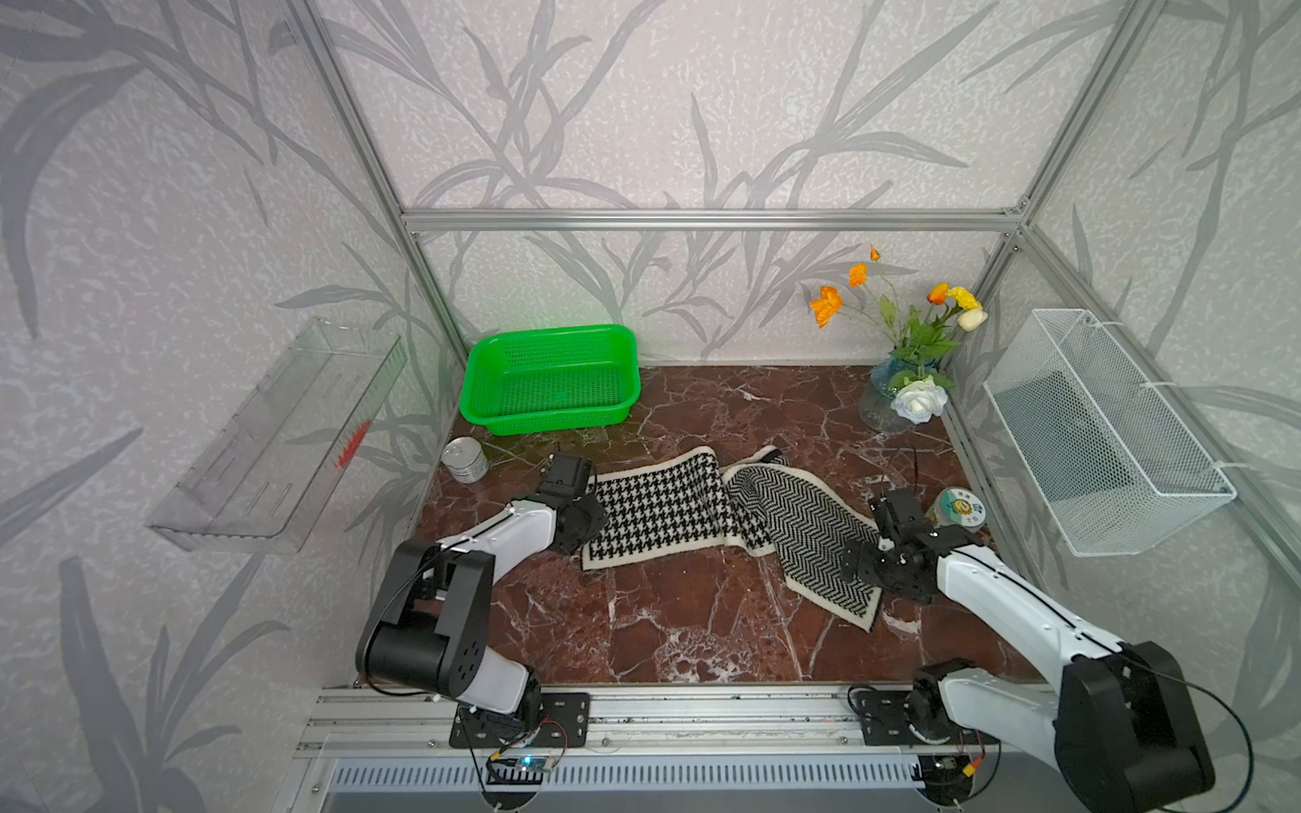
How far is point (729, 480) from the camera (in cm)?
96.4
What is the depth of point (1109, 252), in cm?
79.8
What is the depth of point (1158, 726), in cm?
43.2
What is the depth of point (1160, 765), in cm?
40.5
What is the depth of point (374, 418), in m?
0.73
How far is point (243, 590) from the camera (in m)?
0.65
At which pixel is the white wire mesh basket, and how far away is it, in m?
(1093, 462), 0.874 m
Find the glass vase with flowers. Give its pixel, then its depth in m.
(906, 383), 0.838 m
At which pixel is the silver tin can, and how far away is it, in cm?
(466, 460), 98.7 cm
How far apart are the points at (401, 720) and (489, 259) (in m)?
0.84
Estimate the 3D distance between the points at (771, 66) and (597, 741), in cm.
106.7
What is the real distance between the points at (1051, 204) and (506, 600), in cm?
121.7
